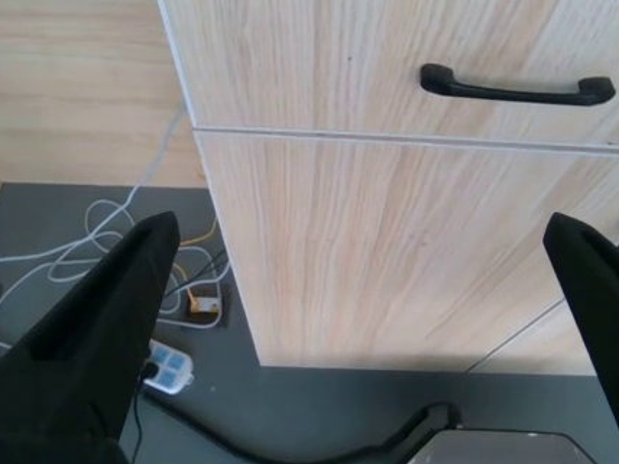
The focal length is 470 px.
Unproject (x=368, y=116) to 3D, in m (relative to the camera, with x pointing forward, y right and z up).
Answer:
(0.349, 0.043, 0.084)

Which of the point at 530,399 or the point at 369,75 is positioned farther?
the point at 530,399

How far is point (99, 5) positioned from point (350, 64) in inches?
25.62

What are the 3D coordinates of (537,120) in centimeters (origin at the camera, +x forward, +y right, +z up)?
(34.7, 16.7, 8.2)

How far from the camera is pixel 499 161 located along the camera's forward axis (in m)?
0.389

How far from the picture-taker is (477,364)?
0.932 metres

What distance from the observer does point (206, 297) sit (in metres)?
1.058

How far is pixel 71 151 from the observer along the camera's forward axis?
1.088 metres

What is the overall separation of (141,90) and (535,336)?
0.834 m

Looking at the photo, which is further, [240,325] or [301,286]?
[240,325]

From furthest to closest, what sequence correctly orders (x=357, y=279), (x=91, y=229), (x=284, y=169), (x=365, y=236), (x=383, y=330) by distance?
(x=91, y=229)
(x=383, y=330)
(x=357, y=279)
(x=365, y=236)
(x=284, y=169)

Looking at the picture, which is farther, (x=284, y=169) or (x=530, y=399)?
(x=530, y=399)

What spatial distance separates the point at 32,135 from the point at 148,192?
0.857 ft

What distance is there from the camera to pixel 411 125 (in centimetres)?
35.5

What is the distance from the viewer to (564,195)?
16.84 inches

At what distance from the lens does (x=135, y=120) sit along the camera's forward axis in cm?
100.5

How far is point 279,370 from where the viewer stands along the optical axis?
1001mm

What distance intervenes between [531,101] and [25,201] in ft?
3.836

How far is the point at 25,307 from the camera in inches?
41.04

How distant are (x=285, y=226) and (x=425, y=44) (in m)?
0.243

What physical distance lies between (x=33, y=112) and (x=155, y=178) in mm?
276

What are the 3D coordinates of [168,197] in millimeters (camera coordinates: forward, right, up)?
(1173, -335, 83)

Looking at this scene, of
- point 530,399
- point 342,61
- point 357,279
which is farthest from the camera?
point 530,399
